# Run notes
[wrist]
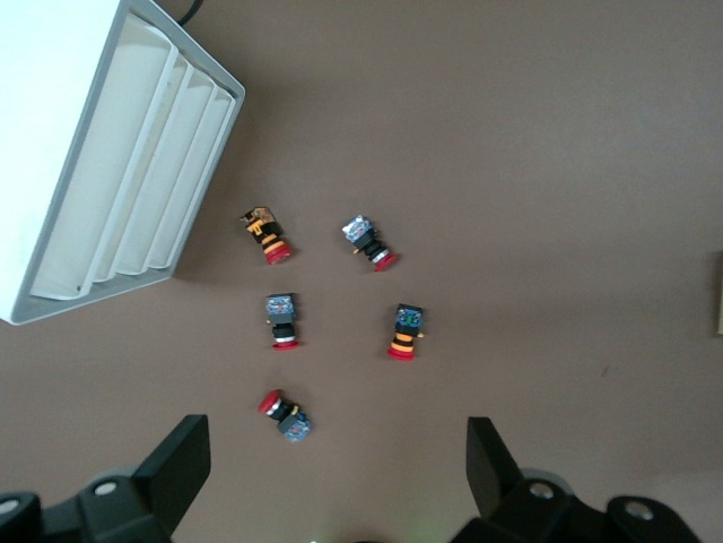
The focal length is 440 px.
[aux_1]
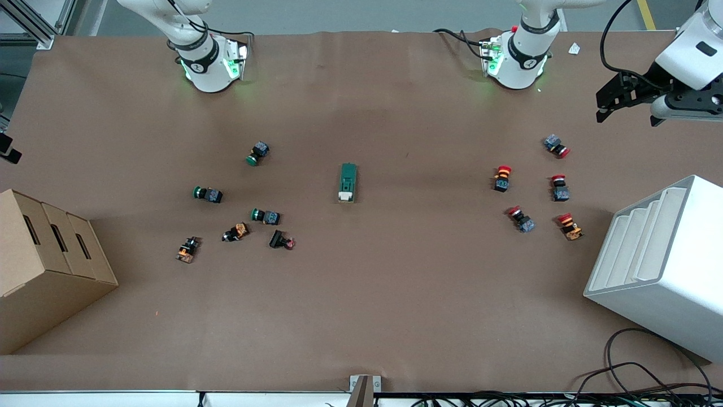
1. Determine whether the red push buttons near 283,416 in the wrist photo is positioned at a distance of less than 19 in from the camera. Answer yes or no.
no
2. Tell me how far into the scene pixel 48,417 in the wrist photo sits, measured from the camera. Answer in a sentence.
The distance between the camera and pixel 48,417 in the wrist photo comes out to 26.3 in.
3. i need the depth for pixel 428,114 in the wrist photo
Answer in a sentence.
The z-distance from the camera to pixel 428,114 in the wrist photo is 23.3 in.
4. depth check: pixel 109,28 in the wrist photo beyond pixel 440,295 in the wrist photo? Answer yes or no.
no
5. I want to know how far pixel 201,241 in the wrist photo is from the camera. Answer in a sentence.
The camera is separated from pixel 201,241 in the wrist photo by 24.6 in.
